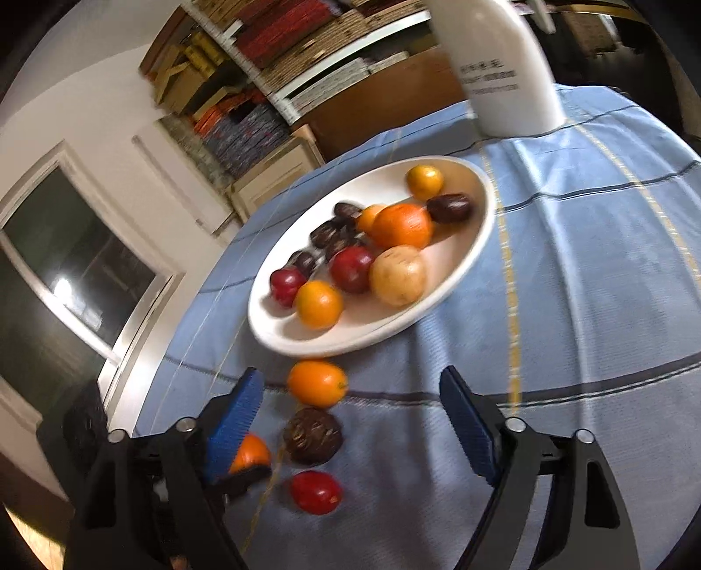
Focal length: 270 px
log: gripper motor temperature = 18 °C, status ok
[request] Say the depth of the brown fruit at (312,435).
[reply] roughly 15.0 cm
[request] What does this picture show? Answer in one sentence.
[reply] It shows a robot gripper near some loose fruit and a white dish of mixed fruit on a blue striped cloth.
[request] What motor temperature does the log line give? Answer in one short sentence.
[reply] The log gives a gripper motor temperature of 18 °C.
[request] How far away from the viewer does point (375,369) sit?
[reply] roughly 18.2 cm
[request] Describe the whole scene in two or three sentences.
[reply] A white oval dish holding orange, red, tan and dark brown fruit sits on a blue cloth with yellow and dark stripes. A few more fruits lie on the cloth near the black gripper fingers, and a white bottle stands behind the dish. In the background there are shelves with stacked items and a window in a pale wall.
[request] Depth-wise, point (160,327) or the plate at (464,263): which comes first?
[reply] the plate at (464,263)
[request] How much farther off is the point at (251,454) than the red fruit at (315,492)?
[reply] roughly 3.2 cm
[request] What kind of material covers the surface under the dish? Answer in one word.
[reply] Cloth
